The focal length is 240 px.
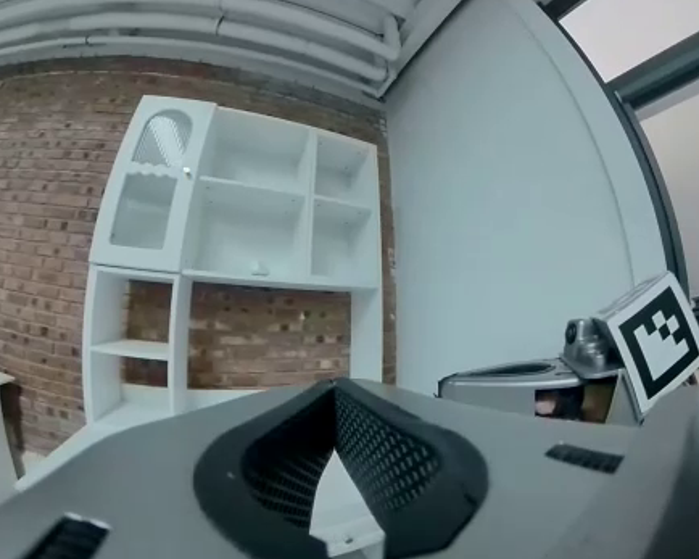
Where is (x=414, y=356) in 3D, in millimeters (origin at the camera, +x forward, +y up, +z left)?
(1207, -396, -332)

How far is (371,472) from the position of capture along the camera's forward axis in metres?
0.080

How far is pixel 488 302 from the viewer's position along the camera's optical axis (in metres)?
0.870

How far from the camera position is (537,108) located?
638 millimetres

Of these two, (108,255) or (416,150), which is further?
(416,150)

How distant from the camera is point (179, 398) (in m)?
0.671

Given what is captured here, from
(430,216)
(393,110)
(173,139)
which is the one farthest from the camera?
(393,110)

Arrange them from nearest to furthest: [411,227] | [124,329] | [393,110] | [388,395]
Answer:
[388,395]
[124,329]
[411,227]
[393,110]

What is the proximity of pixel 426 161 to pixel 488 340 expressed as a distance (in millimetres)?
918

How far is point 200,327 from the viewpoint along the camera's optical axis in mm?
910

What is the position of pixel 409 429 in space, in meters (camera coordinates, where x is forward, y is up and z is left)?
(0.069, -0.046, -0.019)

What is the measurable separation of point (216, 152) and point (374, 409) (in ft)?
3.942

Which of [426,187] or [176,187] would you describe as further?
[426,187]

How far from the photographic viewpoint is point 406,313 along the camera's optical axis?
4.217 ft

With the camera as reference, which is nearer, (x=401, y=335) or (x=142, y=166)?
(x=142, y=166)

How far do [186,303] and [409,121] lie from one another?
4.906 feet

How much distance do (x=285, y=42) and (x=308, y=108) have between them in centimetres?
40.3

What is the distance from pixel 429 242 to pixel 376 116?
1021 mm

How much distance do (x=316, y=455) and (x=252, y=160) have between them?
1181mm

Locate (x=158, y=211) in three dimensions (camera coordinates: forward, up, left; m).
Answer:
(0.614, 0.203, 0.594)

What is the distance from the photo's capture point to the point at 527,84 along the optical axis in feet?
2.119

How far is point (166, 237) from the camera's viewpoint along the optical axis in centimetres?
61.3

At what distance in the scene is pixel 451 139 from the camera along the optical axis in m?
1.011
